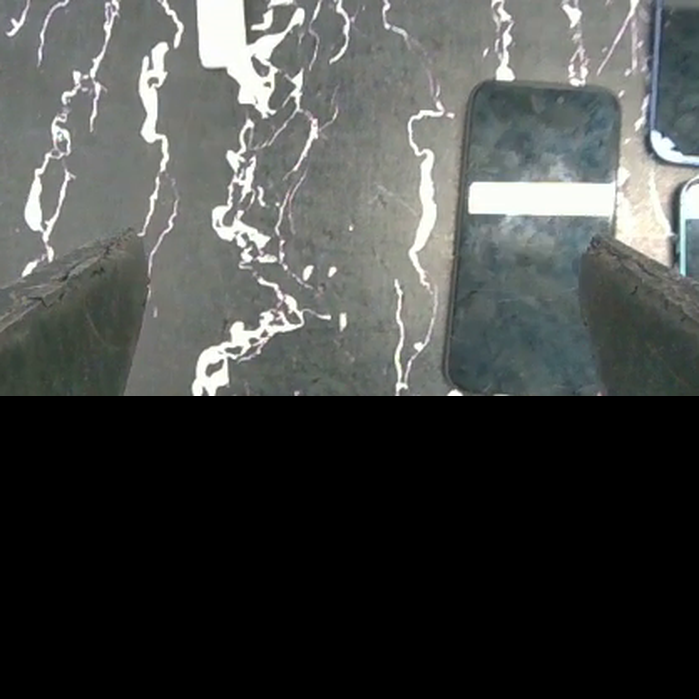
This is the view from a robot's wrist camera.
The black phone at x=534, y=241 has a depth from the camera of 333 millimeters.
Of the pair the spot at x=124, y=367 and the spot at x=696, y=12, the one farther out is the spot at x=696, y=12.
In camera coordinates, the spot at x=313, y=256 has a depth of 349 millimeters.
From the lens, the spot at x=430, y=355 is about 335 millimeters away.
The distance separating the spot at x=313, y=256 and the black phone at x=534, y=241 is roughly 104 millimeters.
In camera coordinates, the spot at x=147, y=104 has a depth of 372 millimeters.
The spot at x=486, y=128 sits 345 millimeters from the camera.
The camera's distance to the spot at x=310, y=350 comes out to 343 millimeters.
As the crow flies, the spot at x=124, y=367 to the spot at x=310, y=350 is 206 millimeters.
